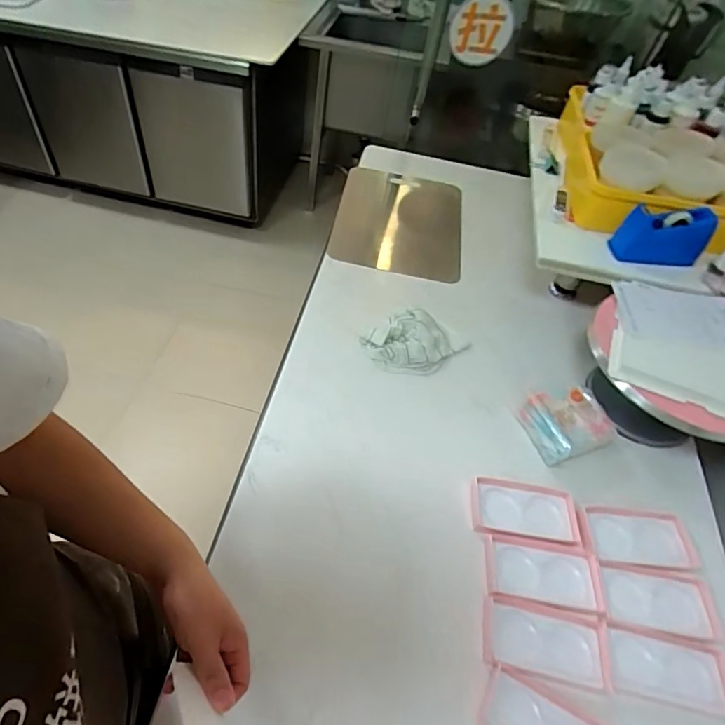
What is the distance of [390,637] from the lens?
0.63m

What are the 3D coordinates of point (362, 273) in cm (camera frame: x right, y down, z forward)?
(-1.0, -19.2, 104.5)

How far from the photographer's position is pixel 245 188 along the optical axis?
2.24 meters

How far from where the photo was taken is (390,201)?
1.34 metres

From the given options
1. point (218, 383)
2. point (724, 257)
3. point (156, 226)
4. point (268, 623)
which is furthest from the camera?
point (156, 226)

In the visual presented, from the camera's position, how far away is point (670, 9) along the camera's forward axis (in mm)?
1900

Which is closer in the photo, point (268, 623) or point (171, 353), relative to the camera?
point (268, 623)

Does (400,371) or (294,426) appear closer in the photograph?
(294,426)

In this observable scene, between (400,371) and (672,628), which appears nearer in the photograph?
(672,628)

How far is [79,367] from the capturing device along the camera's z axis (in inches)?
73.05

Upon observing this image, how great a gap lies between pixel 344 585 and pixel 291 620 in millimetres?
88

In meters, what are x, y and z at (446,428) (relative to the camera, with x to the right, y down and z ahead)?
(0.133, 0.113, 0.819)

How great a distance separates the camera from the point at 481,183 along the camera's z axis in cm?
136.8

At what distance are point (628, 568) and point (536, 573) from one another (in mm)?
133

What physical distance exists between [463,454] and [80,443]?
1.869ft

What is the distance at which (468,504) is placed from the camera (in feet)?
2.44

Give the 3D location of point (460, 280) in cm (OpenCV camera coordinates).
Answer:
(20.2, -17.7, 107.8)

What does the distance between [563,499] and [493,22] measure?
1.13 metres

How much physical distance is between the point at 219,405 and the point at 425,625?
1.39m

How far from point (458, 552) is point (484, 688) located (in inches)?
6.58

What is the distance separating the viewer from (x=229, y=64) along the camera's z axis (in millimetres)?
1713

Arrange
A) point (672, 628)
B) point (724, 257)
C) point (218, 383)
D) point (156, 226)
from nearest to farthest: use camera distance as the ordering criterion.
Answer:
point (672, 628), point (724, 257), point (218, 383), point (156, 226)

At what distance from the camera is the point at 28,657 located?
249 mm
